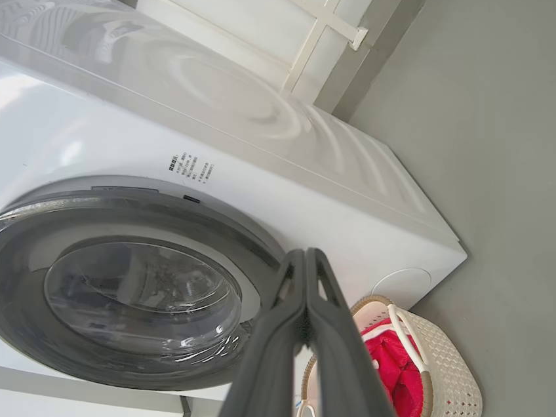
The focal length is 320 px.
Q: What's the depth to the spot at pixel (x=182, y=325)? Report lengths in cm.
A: about 60.9 centimeters
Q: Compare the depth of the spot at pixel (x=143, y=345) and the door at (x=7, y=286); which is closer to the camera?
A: the door at (x=7, y=286)
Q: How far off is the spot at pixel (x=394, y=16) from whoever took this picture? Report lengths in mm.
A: about 930 millimeters
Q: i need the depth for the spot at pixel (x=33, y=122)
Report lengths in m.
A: about 0.344 meters
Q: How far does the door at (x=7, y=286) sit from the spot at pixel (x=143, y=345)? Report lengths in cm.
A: about 25.3 centimeters
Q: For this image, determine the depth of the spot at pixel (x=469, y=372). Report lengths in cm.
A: about 43.5 centimeters
